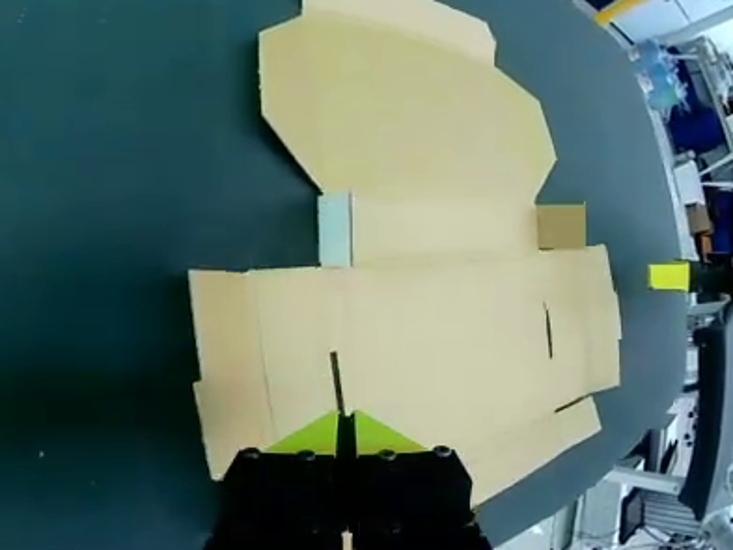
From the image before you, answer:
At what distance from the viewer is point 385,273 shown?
0.750 ft

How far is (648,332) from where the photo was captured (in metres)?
0.417

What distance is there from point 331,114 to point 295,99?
25mm

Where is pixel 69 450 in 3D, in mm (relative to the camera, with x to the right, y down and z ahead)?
(-141, 86, 135)

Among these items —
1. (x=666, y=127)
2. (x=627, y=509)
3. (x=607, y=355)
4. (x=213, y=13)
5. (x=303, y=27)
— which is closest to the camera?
(x=213, y=13)

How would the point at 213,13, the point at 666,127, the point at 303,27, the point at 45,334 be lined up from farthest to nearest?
1. the point at 666,127
2. the point at 303,27
3. the point at 213,13
4. the point at 45,334

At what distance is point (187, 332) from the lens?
17.4 cm

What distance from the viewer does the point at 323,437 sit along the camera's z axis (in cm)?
10.0

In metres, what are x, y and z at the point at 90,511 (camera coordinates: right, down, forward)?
(-0.136, 0.120, 0.134)

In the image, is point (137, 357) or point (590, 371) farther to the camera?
point (590, 371)

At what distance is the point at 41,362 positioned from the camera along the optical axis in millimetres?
135

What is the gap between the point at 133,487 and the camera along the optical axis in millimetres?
148

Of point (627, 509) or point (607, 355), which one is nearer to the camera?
point (607, 355)

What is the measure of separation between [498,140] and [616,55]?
1.732 ft

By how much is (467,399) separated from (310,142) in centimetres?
19.0

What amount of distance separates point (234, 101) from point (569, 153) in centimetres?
32.9

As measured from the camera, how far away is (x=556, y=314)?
0.306 meters

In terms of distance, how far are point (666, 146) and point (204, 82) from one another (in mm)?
4236

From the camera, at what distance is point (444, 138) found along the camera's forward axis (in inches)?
10.44

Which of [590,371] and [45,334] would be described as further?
[590,371]

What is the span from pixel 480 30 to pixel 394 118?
0.154 metres

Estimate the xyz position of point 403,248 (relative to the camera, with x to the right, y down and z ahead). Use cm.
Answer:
(2.3, -1.6, 23.7)

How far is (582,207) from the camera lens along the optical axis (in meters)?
0.272
